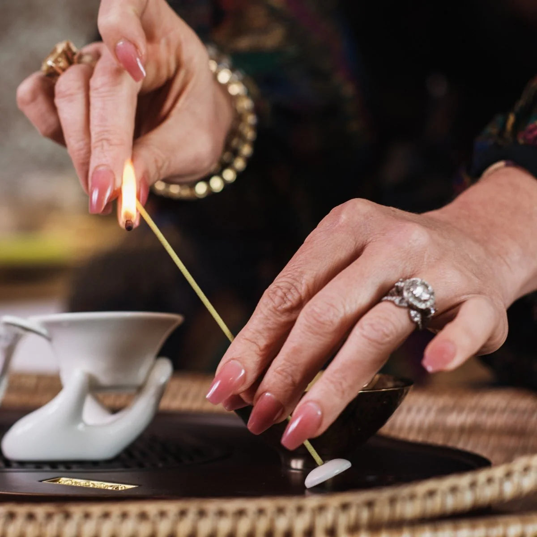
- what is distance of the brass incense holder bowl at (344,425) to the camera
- Looks like 41 centimetres.
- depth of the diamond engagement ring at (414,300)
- I'd estimate 38 centimetres.
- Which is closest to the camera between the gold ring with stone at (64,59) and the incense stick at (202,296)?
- Going with the incense stick.
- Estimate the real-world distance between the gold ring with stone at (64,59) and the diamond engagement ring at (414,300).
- Straight line: 22 centimetres.
